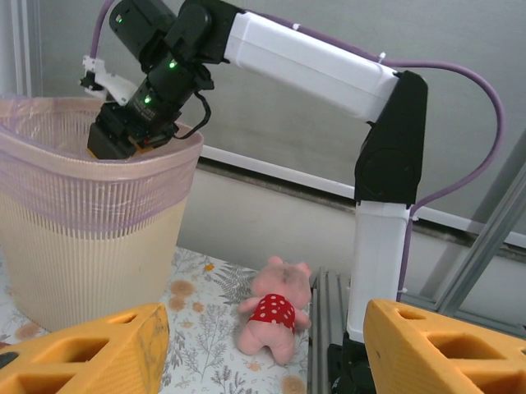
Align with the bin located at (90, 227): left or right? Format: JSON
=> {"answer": "left"}
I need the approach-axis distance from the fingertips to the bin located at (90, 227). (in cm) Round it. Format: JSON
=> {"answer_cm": 25}
